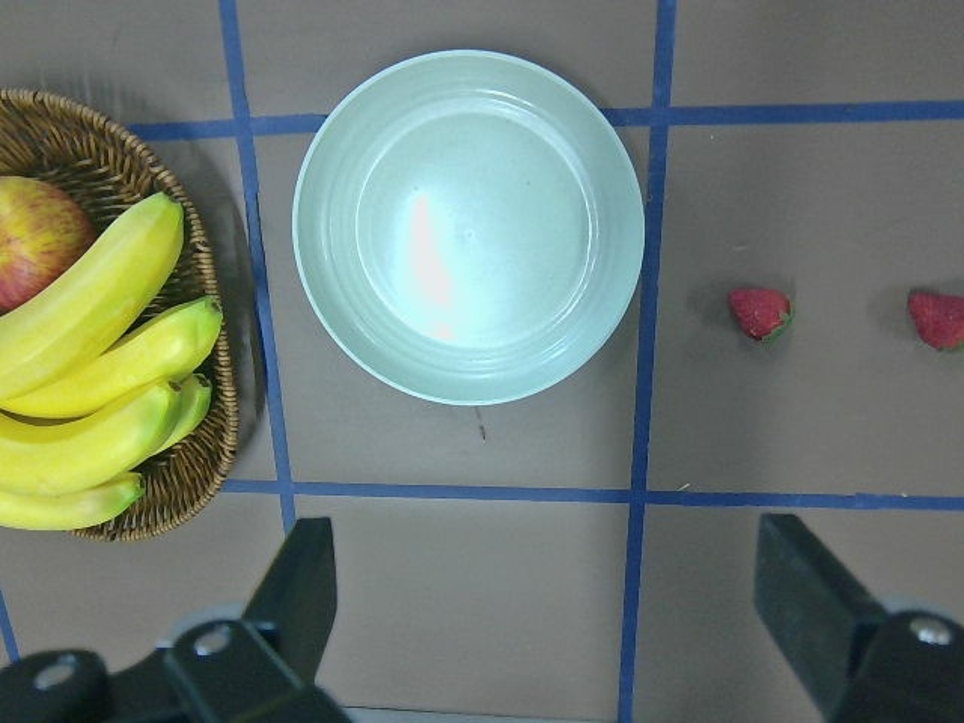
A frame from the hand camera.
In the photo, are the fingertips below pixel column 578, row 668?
No.

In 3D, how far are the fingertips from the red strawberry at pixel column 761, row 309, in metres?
0.279m.

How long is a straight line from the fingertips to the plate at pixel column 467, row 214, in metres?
0.281m.

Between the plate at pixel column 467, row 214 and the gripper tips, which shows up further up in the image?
The plate at pixel column 467, row 214.

